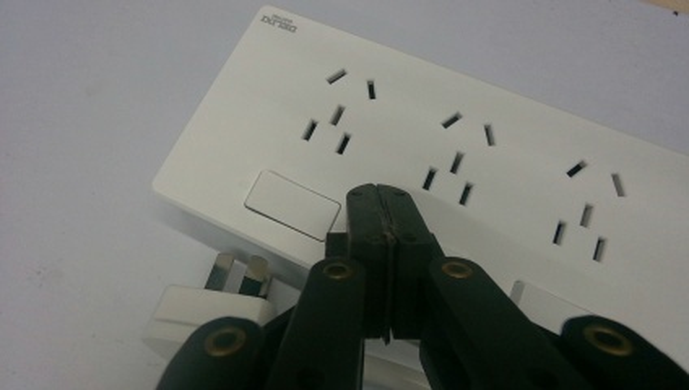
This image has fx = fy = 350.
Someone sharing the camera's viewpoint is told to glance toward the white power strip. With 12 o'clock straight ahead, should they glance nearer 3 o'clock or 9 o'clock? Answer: 3 o'clock
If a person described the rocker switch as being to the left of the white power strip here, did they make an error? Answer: no
